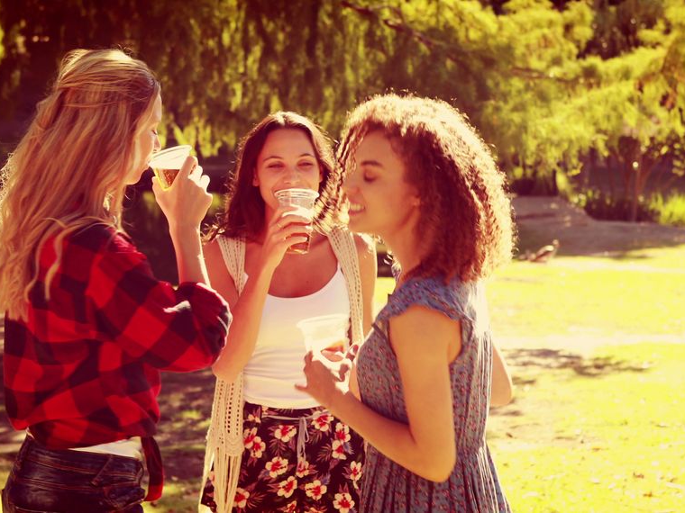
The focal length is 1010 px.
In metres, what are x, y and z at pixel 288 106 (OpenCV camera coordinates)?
(-0.49, -1.37, 9.27)

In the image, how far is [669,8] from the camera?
11.0m

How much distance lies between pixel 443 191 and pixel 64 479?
1.06m

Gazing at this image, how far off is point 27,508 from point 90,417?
26cm

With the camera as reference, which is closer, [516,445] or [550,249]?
[516,445]

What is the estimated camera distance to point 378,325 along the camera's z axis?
7.02ft

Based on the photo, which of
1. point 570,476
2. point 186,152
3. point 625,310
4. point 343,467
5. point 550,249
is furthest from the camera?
point 550,249

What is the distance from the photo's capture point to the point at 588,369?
10111 mm

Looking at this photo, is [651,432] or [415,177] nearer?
[415,177]

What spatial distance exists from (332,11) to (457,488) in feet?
24.1

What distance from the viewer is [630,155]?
24.2m

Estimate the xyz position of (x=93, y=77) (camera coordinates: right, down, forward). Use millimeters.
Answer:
(-557, -400, 2265)

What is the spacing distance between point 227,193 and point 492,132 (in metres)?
5.96

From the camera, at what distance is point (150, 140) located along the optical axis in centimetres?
236

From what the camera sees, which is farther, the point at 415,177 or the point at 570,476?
the point at 570,476

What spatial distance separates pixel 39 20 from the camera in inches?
344

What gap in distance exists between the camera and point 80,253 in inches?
85.6

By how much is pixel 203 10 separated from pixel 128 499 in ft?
22.9

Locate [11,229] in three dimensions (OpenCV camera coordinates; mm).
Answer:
(-747, -62, 2289)

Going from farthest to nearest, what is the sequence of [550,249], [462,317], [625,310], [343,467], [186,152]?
1. [550,249]
2. [625,310]
3. [343,467]
4. [186,152]
5. [462,317]

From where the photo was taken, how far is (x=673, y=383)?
30.5 feet

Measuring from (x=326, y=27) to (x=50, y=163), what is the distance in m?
7.09

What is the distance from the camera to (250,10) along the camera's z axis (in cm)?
896
